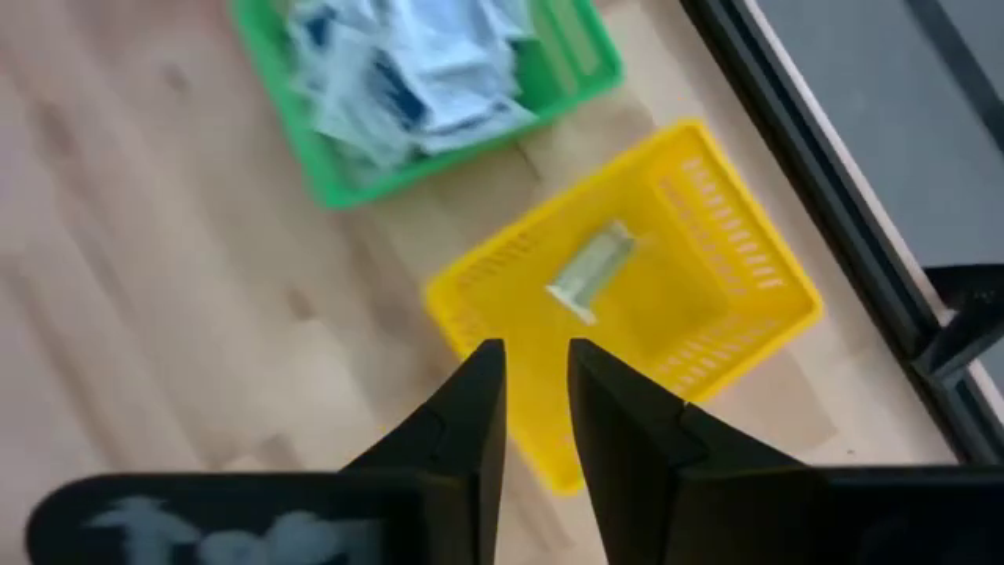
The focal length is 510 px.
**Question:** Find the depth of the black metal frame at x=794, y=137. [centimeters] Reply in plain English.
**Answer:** The black metal frame at x=794, y=137 appears at a camera distance of 28.4 cm.

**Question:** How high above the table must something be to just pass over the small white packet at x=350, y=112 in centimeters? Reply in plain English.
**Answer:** The top of the small white packet at x=350, y=112 is 5.4 cm above the table.

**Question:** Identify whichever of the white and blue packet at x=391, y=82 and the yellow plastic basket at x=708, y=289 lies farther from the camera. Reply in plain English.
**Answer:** As for the white and blue packet at x=391, y=82 and the yellow plastic basket at x=708, y=289, the farther away is the yellow plastic basket.

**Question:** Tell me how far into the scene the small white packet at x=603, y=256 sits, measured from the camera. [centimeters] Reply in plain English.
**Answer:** Measured from the camera, the small white packet at x=603, y=256 is 28.3 cm away.

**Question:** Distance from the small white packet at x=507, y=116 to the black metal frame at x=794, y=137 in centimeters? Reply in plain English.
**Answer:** The straight-line distance between the black metal frame at x=794, y=137 and the small white packet at x=507, y=116 is 17.2 cm.

